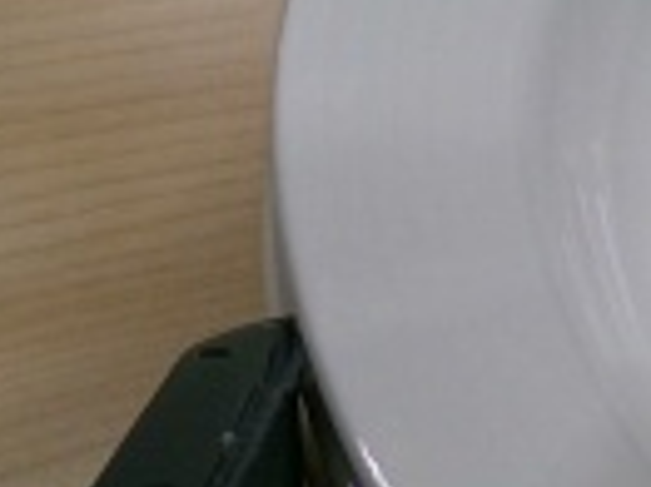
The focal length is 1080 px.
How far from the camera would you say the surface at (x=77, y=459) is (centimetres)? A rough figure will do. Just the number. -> 15
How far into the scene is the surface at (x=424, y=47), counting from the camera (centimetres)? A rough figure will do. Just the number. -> 11
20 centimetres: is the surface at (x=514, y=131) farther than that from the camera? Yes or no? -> No
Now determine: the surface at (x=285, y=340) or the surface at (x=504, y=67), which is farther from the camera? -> surface at (x=504, y=67)
